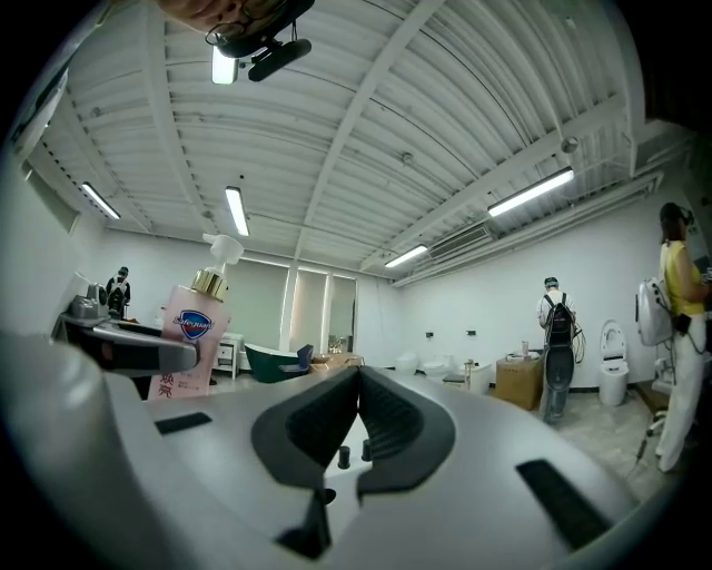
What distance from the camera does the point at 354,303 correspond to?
4.785 meters

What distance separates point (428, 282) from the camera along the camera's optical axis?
14.728 feet

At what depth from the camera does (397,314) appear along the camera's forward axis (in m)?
5.175

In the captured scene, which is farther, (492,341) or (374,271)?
(374,271)

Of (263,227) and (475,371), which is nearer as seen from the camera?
(475,371)

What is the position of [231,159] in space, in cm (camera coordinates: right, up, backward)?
(-164.5, 156.3, -150.2)

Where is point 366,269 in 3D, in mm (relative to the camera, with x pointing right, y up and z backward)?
(77, 426, -4768)

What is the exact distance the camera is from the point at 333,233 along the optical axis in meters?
3.021

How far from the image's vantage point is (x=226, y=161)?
1.508 meters

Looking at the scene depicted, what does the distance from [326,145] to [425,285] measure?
4.025m

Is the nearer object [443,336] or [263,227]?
[263,227]

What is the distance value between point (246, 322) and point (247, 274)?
1134 millimetres

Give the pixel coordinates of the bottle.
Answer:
[191, 338]

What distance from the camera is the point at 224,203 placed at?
7.259 feet

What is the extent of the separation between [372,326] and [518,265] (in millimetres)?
3812

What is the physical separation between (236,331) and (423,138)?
15.498 feet

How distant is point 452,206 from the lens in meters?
2.145

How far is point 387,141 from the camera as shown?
1493mm
